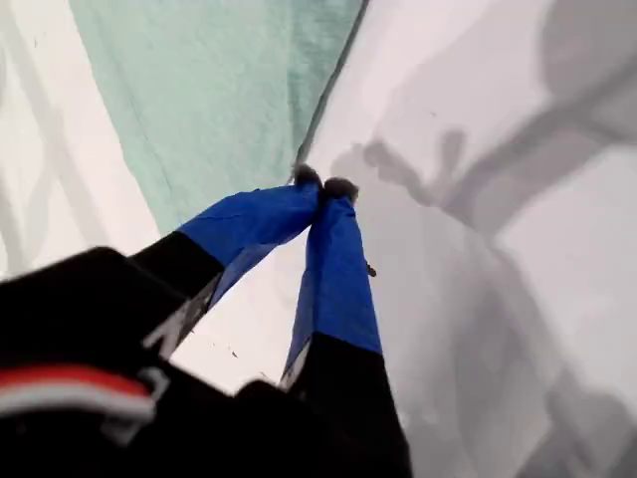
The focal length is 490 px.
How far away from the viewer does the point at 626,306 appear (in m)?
0.153

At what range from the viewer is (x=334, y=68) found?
0.218 meters

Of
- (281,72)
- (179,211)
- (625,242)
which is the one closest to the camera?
(625,242)

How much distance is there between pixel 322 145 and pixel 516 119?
0.088 metres

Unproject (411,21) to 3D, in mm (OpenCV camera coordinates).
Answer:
(38, -85, 193)

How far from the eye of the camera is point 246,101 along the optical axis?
0.853 feet

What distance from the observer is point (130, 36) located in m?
0.333

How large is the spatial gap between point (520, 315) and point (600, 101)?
0.075 meters

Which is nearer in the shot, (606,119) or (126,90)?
(606,119)

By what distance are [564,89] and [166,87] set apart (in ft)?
0.773

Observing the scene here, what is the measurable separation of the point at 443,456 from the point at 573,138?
0.434ft

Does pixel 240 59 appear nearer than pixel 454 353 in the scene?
No

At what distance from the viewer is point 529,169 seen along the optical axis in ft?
0.552

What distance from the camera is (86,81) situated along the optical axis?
1.287 feet

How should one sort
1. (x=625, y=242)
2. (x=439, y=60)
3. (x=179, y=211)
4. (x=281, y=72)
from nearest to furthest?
(x=625, y=242), (x=439, y=60), (x=281, y=72), (x=179, y=211)

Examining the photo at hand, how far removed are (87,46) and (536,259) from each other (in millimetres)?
366

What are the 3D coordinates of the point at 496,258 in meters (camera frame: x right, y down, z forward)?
(0.066, 0.007, 0.178)

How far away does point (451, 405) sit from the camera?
19.7 cm

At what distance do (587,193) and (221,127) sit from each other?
0.191 m

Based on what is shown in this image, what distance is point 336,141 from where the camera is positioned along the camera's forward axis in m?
0.223

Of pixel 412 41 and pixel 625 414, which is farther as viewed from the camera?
pixel 412 41

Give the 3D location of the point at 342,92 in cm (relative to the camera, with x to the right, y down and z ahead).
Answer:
(1.2, -6.6, 21.8)

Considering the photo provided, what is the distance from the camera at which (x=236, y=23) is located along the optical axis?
25.9 centimetres
